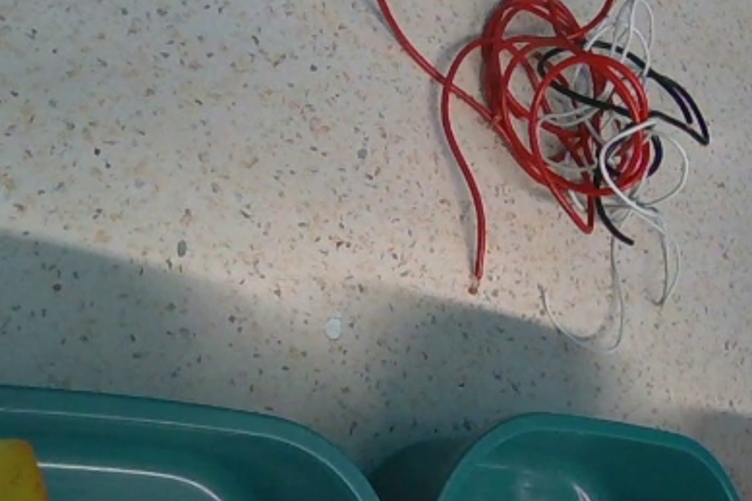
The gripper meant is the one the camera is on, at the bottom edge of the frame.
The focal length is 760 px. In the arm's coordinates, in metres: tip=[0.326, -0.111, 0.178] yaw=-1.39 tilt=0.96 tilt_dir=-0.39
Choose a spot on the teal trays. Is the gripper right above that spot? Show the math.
Teal trays: pixel (248, 428)
Where the gripper would land: (89, 453)
Error right in the picture ≈ 0.024 m
Error up in the picture ≈ 0.007 m
Picture right, in the arm's axes = (cos(yaw), sin(yaw)) = (cos(-1.39), sin(-1.39)) = (0.180, -0.984)
Picture up, in the arm's axes = (-sin(yaw), cos(yaw)) = (0.984, 0.180)
Move = error right × picture right + error up × picture up = 0.024 × (0.180, -0.984) + 0.007 × (0.984, 0.180) = (0.011, -0.022) m
New position = tip + move = (0.326, -0.111) + (0.011, -0.022) = (0.337, -0.133) m
Length of the move = √(0.011² + (-0.022)²) = 0.025 m
Lined up (within 0.02 m)? 0.025 ≥ 0.02, so no
